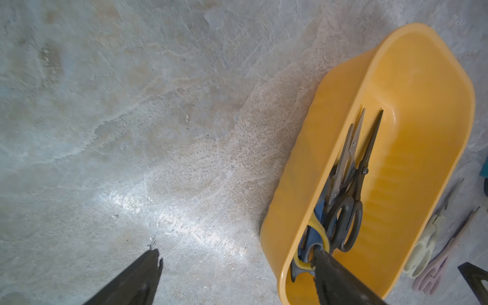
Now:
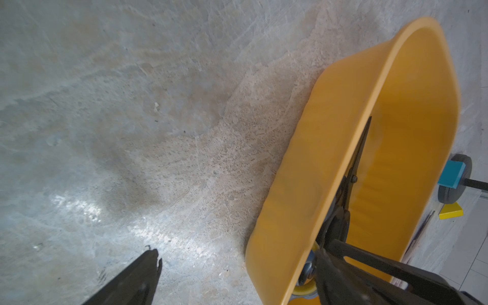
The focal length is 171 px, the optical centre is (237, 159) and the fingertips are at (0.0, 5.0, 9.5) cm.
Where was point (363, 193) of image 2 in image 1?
[378, 185]
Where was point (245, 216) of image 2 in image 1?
[259, 203]
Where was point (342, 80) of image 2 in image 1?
[337, 83]
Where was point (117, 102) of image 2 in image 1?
[161, 117]
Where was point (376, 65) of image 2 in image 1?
[361, 71]
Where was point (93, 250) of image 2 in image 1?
[147, 222]
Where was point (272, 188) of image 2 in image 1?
[281, 179]
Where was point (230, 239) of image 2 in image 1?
[247, 221]
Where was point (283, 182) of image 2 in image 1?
[289, 174]
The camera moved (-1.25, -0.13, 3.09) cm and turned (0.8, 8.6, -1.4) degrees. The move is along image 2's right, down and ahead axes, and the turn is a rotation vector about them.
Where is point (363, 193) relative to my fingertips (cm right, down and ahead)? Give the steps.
In image 1: (378, 185)
Lens distortion: small
Corrected for the turn = (378, 185) rotated by (-0.8, -8.6, 1.4) degrees = (339, 188)
Parallax in x = 339 - 363 = -24 px
Pixels from centre = 339 - 237 = 102 px
Depth = (focal length * move right - pixels from centre * move ahead) / parallax = (171 * (-1.25) - 102 * 3.09) / (-24) = (-213.75 - 315.18) / (-24) = -528.93 / (-24) = 22.0 cm
Right of the camera ~ 16.3 cm
Down from the camera ~ 4.1 cm
From the fingertips = (right, down, depth) - fingertips = (16.3, 4.1, 22.0) - (0.0, 5.0, 9.5) = (16.3, -0.9, 12.5) cm
Would the fingertips close on that exact spot? no
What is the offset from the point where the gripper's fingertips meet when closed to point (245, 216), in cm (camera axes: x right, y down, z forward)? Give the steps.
In image 1: (259, 203)
Lens distortion: small
Corrected for the turn = (259, 203) rotated by (-0.8, -8.6, 1.4) degrees = (232, 205)
Parallax in x = 232 - 245 = -13 px
Pixels from centre = 232 - 237 = -5 px
Depth = (focal length * move right - pixels from centre * move ahead) / parallax = (171 * (-1.25) - (-5) * 3.09) / (-13) = (-213.75 - (-15.45)) / (-13) = -198.3 / (-13) = 15.3 cm
Right of the camera ~ 0.7 cm
Down from the camera ~ 4.7 cm
From the fingertips = (right, down, depth) - fingertips = (0.7, 4.7, 15.3) - (0.0, 5.0, 9.5) = (0.7, -0.3, 5.8) cm
Would the fingertips close on that exact spot? no
